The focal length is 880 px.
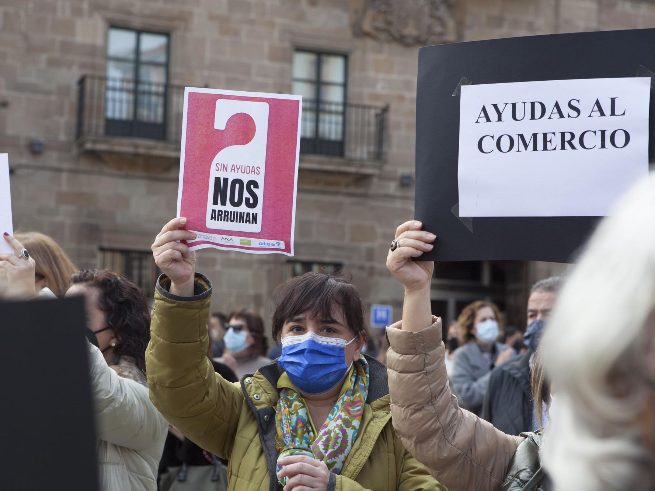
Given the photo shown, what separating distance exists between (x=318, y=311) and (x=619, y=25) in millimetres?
16410

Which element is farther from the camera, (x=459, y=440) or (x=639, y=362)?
(x=459, y=440)

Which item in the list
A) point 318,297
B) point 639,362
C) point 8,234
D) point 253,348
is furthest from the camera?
point 253,348

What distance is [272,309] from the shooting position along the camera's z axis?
3622 mm

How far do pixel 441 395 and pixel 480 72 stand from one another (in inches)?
36.3

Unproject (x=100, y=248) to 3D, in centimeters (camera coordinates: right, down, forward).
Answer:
(-384, 4, 1478)

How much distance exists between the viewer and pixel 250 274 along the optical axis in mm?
15304

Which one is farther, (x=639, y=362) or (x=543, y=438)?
(x=543, y=438)

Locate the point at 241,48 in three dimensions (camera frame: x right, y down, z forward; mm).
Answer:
(-1510, -3489, 15489)

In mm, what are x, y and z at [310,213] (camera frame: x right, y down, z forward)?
(-299, -577, 15794)

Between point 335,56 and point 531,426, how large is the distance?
41.3ft

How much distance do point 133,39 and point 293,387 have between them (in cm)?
1318

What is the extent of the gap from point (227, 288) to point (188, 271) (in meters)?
12.5

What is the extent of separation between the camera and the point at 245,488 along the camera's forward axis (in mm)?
2696

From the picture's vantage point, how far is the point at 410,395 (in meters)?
2.42

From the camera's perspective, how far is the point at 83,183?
48.0 ft

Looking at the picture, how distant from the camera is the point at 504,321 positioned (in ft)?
57.7

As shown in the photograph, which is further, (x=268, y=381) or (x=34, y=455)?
(x=268, y=381)

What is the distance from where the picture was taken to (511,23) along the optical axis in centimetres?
1706

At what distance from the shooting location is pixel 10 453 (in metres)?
1.24

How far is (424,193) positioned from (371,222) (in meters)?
13.7

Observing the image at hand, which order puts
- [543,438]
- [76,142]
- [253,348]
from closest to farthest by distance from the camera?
1. [543,438]
2. [253,348]
3. [76,142]

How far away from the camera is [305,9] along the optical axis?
1591 centimetres
